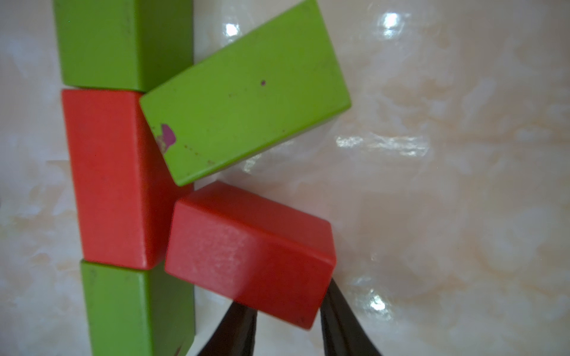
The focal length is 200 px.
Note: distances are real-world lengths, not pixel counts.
Estimate the distance that separates pixel (262,188) and pixel (483,165). Roughly is fine.
10 centimeters.
What's the camera depth reading for pixel (262,188)? Roughly is fine.
10 centimeters.
what's the real distance pixel (500,260) to pixel (384,33)
Roughly is fine.
11 centimeters.
